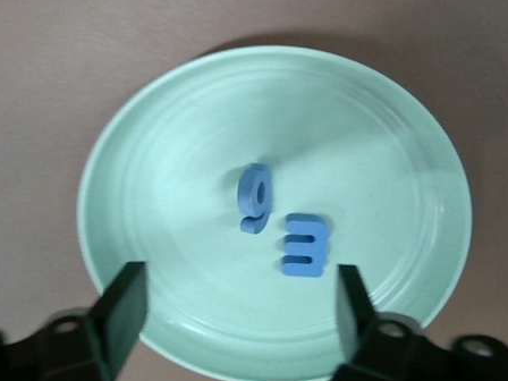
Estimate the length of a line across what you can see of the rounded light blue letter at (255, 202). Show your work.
Physical size ≈ 3.7 cm
Edge pixels: (255, 163), (255, 234)
Size in the image = 234 - 163 = 71 px
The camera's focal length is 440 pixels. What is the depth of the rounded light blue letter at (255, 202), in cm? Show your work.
Depth = focal length * physical size / size in the image = 440 * 3.7 / 71 = 22.9 cm
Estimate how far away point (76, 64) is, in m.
0.226
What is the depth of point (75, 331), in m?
0.109
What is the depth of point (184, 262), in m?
0.257
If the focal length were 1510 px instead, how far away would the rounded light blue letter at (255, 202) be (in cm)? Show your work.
Depth = focal length * physical size / size in the image = 1510 * 3.7 / 71 = 78.7 cm
